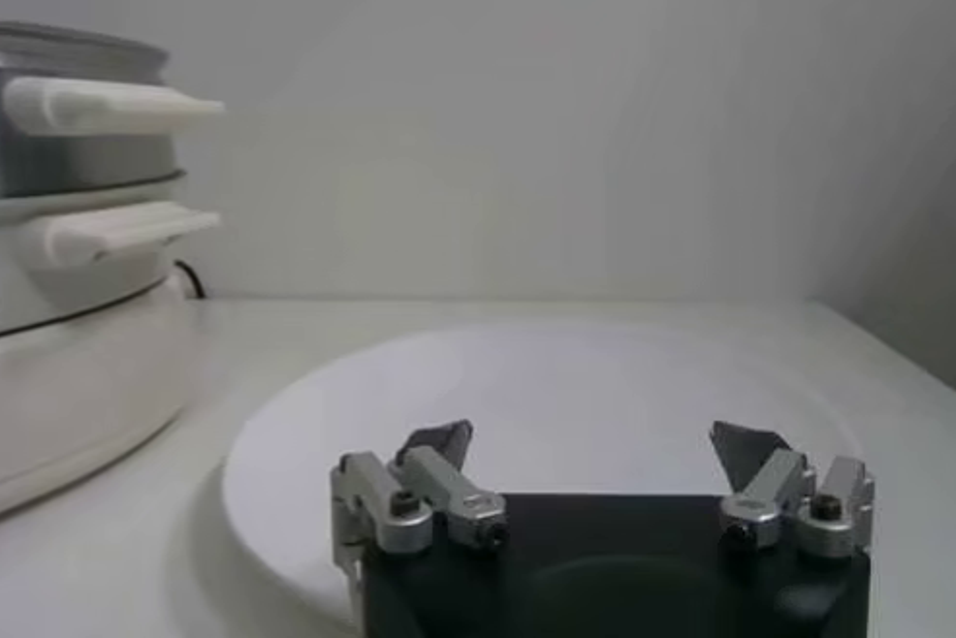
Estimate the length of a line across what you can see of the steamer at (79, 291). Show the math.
Real size ≈ 21.8 cm
Endpoints: (79, 33), (79, 476)
Size in pixels = 476 − 33 = 443 px
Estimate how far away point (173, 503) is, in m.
0.32
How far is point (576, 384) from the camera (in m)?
0.44
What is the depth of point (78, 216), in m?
0.29
